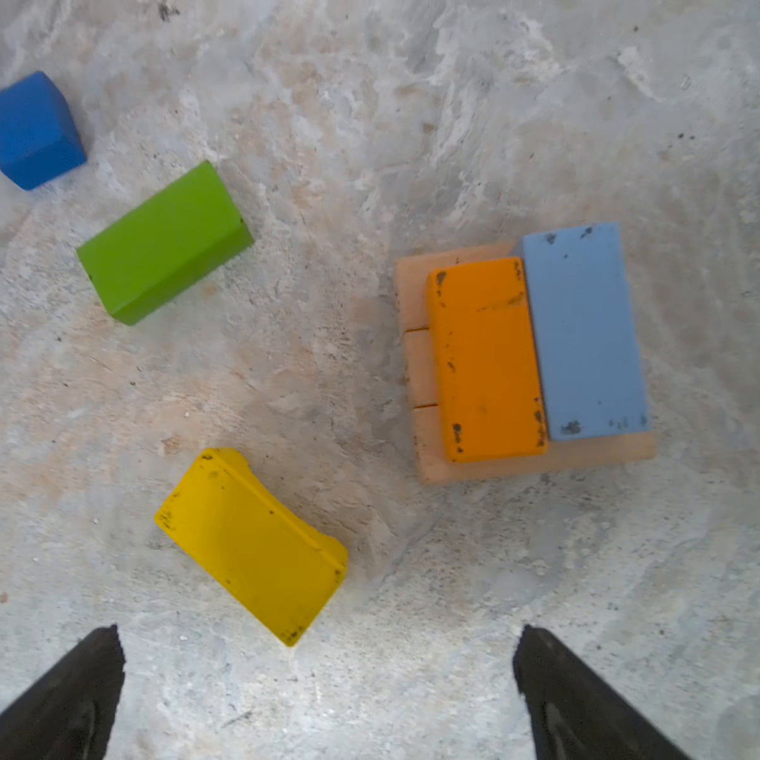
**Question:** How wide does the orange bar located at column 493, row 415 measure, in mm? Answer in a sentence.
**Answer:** To grasp the orange bar located at column 493, row 415, the gripper must open about 30mm.

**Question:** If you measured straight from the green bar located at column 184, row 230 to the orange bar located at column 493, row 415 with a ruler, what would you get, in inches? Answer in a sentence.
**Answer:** Between the green bar located at column 184, row 230 and the orange bar located at column 493, row 415, the distance is 4.9in.

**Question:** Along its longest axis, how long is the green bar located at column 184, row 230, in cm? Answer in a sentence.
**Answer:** At full length, the green bar located at column 184, row 230 measures close to 6.0cm.

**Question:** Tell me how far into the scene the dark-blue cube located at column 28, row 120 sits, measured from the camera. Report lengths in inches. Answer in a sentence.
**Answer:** In this image, the depth of the dark-blue cube located at column 28, row 120 is roughly 6.7in.

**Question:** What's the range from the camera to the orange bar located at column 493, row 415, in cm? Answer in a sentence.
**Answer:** The camera sees the orange bar located at column 493, row 415 at a depth of 13.1cm.

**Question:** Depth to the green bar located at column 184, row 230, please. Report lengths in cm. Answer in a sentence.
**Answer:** The green bar located at column 184, row 230 is at a depth of 15.9cm.

